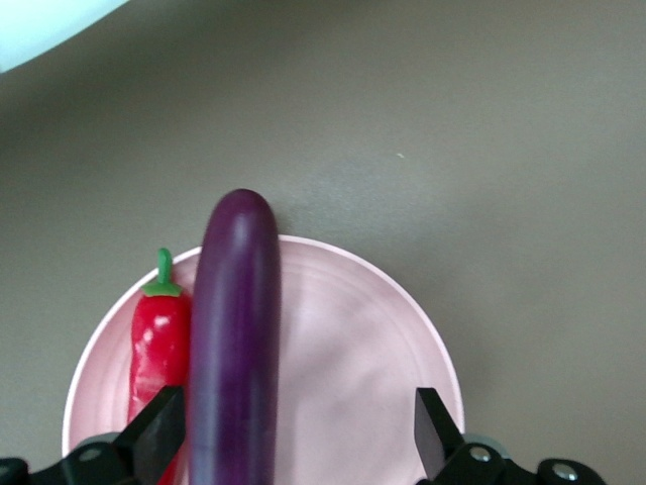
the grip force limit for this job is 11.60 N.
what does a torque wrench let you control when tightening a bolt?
how much torque is applied
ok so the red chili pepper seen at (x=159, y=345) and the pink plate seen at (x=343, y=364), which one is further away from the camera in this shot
the pink plate
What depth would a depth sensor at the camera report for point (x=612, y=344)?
9.0 inches
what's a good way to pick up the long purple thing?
close the jaws gently around its sides and lift slowly so it doesn't get bruised or slip.
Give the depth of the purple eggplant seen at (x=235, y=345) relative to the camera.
6.5 inches
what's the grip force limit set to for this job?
11.60 N
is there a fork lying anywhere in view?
no, there's no fork in view.
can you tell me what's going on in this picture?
a black two-fingered gripper is over a pink plate holding an eggplant and a red chili pepper, on a plain grayish surface.
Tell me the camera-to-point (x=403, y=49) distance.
9.0 inches
